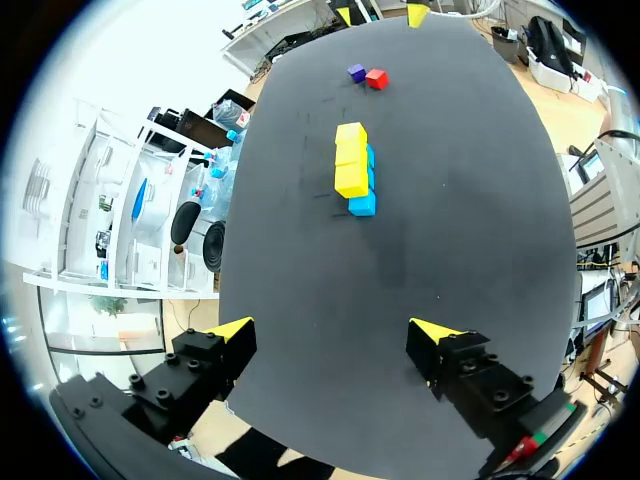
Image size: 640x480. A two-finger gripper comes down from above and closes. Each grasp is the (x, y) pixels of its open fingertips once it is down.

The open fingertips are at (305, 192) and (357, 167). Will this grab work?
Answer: No

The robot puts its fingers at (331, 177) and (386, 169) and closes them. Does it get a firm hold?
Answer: Yes

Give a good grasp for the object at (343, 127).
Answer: [[334, 169], [382, 164]]

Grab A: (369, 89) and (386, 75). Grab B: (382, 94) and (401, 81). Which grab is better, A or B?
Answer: A

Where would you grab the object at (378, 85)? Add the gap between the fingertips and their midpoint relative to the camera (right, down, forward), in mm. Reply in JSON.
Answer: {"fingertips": [[372, 90], [390, 76]], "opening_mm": 56, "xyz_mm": [102, -317, 316]}

